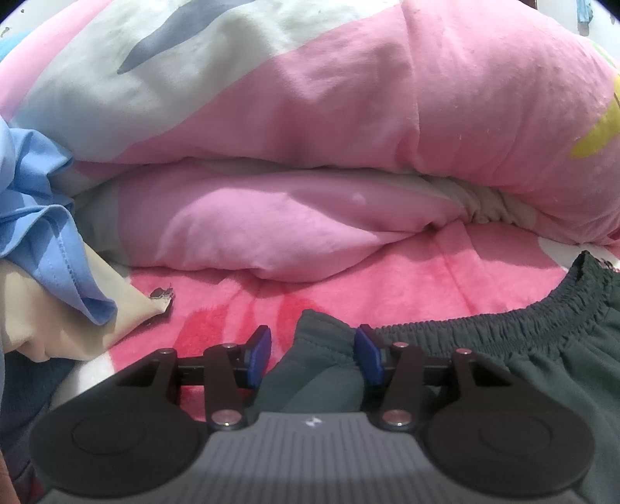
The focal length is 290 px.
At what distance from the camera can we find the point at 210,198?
0.570 ft

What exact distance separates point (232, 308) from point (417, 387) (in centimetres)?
12.7

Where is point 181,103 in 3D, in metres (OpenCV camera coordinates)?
(-0.076, -0.093, 0.135)

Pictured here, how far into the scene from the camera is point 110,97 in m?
0.119

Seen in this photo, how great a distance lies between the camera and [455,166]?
19.2 centimetres

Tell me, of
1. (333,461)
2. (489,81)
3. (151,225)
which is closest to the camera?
(333,461)

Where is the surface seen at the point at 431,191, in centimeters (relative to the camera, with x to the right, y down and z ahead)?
(9.5, -5.9, 21.3)

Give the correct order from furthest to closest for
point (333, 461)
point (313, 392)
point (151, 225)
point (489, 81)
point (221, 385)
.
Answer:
point (151, 225)
point (489, 81)
point (313, 392)
point (221, 385)
point (333, 461)

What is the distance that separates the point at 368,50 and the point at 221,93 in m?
0.087

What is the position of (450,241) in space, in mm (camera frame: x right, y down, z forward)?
(113, -20, 219)

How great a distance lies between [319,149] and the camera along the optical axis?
0.174m

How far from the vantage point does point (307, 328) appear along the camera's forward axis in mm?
139

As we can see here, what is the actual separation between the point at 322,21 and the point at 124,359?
23.1cm

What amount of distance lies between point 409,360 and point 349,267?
121 mm

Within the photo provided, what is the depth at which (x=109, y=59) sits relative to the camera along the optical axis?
10.4 cm

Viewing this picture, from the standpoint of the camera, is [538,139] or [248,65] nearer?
[248,65]

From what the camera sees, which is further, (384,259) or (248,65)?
(384,259)

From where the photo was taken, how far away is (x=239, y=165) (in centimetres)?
18.1

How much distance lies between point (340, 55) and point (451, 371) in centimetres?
16.2

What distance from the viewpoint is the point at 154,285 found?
198mm

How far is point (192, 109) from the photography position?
5.49 inches

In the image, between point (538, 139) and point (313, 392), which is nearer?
point (313, 392)

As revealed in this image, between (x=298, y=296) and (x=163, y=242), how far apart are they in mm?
105
